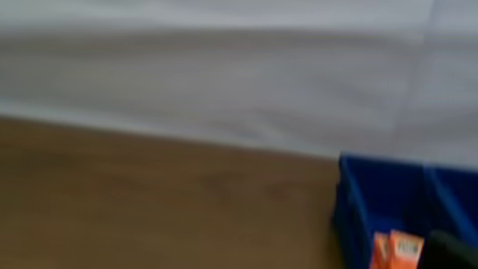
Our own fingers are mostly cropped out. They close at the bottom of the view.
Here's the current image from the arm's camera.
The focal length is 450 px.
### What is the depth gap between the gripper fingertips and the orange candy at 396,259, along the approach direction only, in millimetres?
249 millimetres

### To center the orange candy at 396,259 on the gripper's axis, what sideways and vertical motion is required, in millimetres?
right: 179 millimetres; down: 259 millimetres

